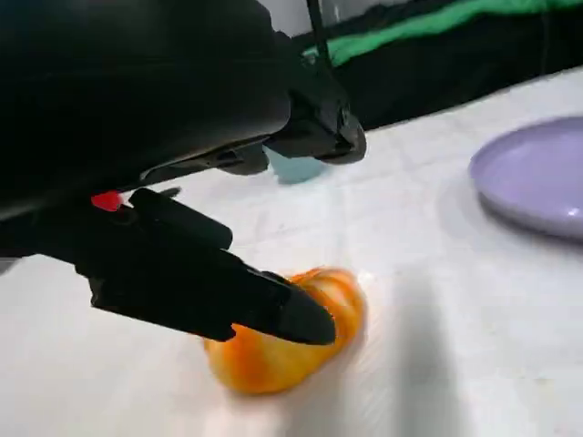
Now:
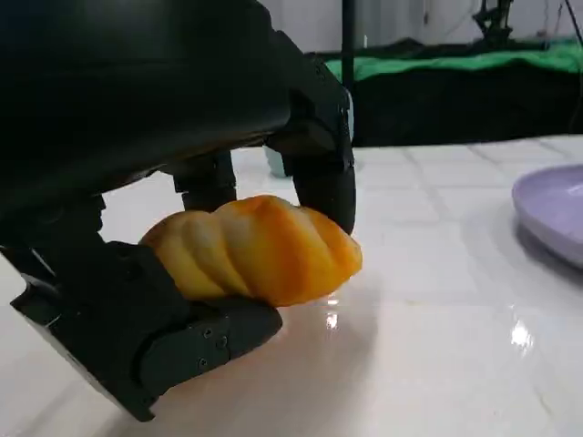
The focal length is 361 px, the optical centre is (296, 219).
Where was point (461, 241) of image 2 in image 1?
[435, 215]
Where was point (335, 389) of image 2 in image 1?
[352, 344]
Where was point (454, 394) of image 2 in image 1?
[428, 333]
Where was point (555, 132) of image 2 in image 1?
[527, 74]
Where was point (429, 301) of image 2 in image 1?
[411, 271]
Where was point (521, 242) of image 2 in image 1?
[481, 207]
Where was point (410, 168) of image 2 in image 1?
[392, 150]
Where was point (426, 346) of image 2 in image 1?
[410, 304]
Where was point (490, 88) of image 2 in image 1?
[459, 46]
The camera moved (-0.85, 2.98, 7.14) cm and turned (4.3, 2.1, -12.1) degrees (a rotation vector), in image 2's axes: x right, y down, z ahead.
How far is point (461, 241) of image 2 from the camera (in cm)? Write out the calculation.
In image 1: (435, 215)
Lens distortion: small
Corrected for the turn = (435, 215) rotated by (-4.3, -2.1, 12.1) degrees = (416, 269)
Parallax in x = 416 − 461 = -45 px
Pixels from centre = 416 − 296 = 120 px
Depth = (focal length × move right − pixels from centre × move ahead) / parallax = (361 × (-0.85) − 120 × 7.14) / (-45) = (-306.85 − 856.8) / (-45) = -1163.65 / (-45) = 25.9 cm
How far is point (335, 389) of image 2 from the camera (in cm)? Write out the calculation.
In image 1: (352, 344)
Lens distortion: small
Corrected for the turn = (352, 344) rotated by (-4.3, -2.1, 12.1) degrees = (309, 382)
Parallax in x = 309 − 335 = -26 px
Pixels from centre = 309 − 296 = 13 px
Depth = (focal length × move right − pixels from centre × move ahead) / parallax = (361 × (-0.85) − 13 × 7.14) / (-26) = (-306.85 − 92.82) / (-26) = -399.67 / (-26) = 15.4 cm
